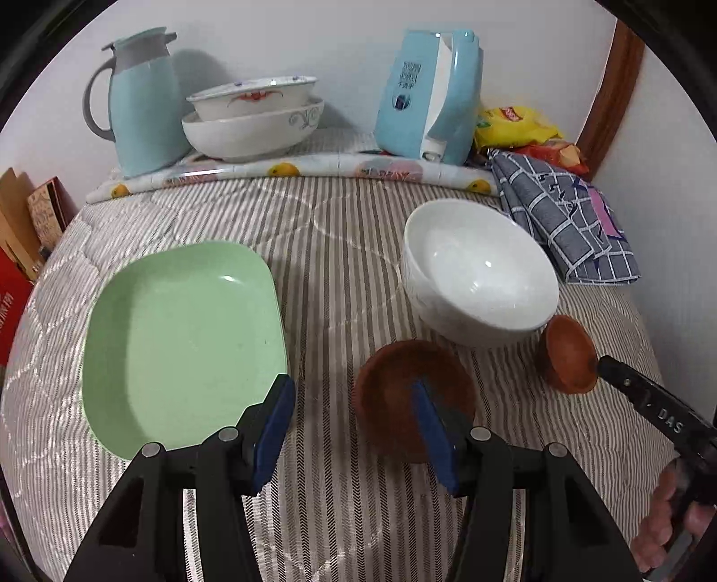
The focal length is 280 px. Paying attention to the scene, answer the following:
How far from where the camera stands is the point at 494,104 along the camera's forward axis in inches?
13.87

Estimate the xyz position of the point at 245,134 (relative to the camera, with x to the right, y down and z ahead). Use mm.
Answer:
(-118, -193, 239)

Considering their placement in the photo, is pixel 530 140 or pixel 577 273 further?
pixel 530 140

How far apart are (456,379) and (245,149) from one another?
312 mm

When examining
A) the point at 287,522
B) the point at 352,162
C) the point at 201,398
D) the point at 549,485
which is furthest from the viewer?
the point at 352,162

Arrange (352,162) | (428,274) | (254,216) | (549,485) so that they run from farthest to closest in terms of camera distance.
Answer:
(352,162)
(254,216)
(428,274)
(549,485)

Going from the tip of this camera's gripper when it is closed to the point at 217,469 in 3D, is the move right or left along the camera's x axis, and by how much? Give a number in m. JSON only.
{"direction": "left", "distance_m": 0.037}

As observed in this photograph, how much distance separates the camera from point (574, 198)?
0.28 metres

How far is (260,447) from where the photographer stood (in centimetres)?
7.3

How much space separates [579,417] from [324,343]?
0.23 metres

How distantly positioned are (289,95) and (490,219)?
0.26m

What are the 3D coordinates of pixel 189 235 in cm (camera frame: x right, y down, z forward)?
(-16.4, -7.5, 23.1)

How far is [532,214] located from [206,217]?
35.8cm

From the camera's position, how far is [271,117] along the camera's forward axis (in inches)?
9.04

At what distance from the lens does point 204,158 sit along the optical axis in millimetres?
311

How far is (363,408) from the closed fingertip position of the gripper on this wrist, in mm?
20

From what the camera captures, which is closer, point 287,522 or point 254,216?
point 287,522

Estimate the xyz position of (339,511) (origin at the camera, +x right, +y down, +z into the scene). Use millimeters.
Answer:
(-9, 116, 129)

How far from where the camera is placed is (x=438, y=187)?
314 mm

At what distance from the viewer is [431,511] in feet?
0.43

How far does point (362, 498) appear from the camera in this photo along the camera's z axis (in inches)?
5.27

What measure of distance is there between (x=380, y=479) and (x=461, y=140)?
0.39 metres

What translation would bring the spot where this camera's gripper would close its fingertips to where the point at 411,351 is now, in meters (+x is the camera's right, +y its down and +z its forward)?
(0.034, -0.011, 0.030)

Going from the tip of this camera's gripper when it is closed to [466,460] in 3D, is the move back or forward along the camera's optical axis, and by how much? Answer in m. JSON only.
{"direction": "back", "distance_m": 0.061}

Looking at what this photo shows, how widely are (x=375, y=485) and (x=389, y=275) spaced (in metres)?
0.16

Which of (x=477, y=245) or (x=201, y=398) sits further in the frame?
(x=477, y=245)

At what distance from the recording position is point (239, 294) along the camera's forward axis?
0.593 feet
